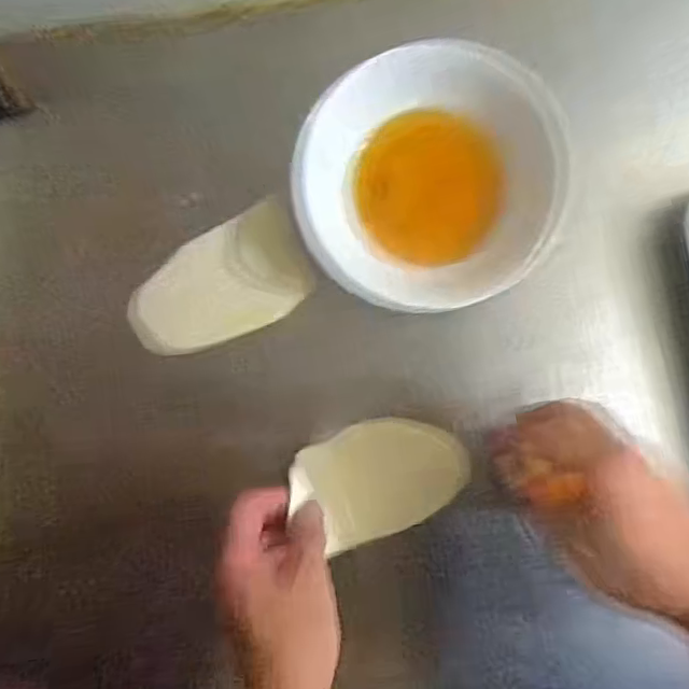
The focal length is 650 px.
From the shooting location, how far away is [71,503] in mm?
730

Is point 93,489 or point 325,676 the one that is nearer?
point 325,676

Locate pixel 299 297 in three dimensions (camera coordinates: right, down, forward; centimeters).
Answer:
(-3.9, -4.0, 55.6)

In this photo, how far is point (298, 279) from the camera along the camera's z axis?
1.830ft

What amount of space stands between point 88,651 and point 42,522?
0.527 ft

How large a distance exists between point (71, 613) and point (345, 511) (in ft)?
1.334

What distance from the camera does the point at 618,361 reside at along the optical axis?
0.528 metres

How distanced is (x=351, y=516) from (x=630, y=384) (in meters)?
0.247

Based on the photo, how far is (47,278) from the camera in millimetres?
713

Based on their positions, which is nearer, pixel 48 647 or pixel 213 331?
pixel 213 331

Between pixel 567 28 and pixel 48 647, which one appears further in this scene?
pixel 48 647

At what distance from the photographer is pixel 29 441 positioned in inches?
27.81

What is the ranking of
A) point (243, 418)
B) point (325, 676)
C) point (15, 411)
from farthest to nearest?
point (243, 418) > point (15, 411) > point (325, 676)

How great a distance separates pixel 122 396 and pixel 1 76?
376 mm

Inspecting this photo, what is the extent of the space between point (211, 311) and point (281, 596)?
251 millimetres

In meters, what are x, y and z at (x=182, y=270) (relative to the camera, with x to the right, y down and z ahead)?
(-0.138, -0.063, 0.546)

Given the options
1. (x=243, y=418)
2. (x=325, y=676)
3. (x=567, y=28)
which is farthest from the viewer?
(x=243, y=418)

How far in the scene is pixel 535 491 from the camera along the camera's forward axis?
1.189ft

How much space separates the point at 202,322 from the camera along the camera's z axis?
1.779ft

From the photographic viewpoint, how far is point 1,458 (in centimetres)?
67.7

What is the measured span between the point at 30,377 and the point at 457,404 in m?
0.455

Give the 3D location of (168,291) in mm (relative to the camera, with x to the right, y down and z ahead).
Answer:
(-149, -45, 544)

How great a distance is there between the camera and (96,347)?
74.6 centimetres
